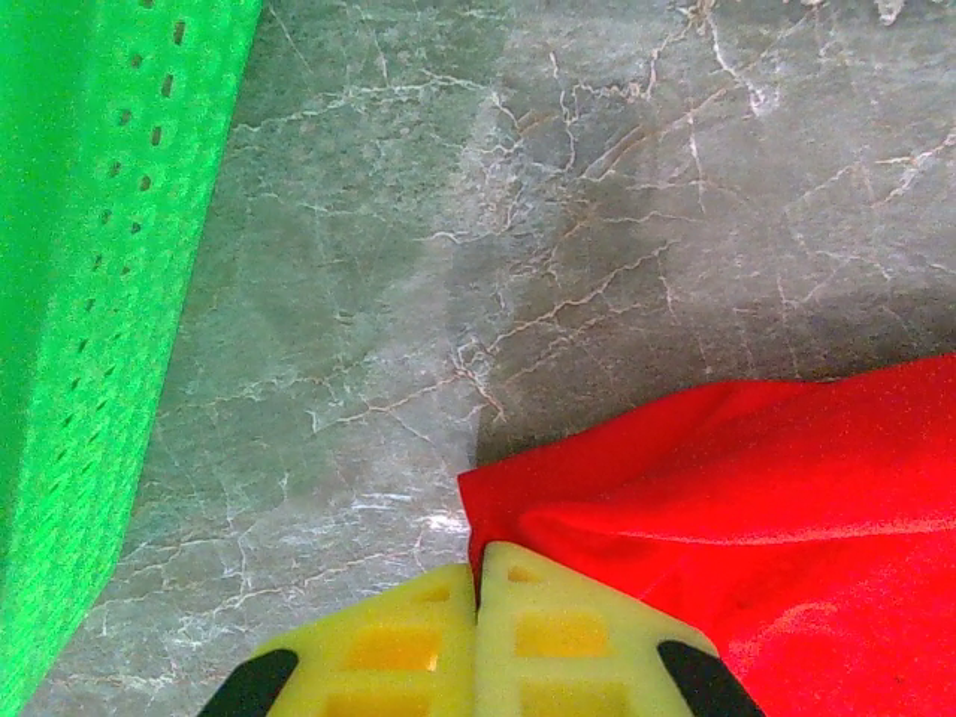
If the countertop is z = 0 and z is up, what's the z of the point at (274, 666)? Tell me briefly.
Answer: It's 8.7cm up.
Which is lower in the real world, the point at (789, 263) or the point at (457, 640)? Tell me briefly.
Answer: It's the point at (789, 263).
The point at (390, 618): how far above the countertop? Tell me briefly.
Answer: Its height is 7.8cm.
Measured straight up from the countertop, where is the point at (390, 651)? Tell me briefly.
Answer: Its height is 8.1cm.
